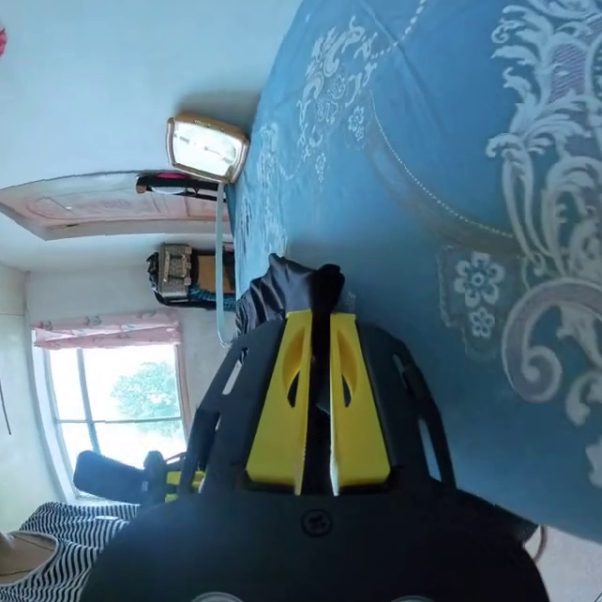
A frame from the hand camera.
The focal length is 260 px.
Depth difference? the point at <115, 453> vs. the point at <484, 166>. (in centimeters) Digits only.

294

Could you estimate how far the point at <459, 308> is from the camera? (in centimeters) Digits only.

18

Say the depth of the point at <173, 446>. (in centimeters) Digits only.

344

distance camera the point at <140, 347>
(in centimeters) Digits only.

336

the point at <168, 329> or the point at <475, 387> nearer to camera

point at <475, 387>

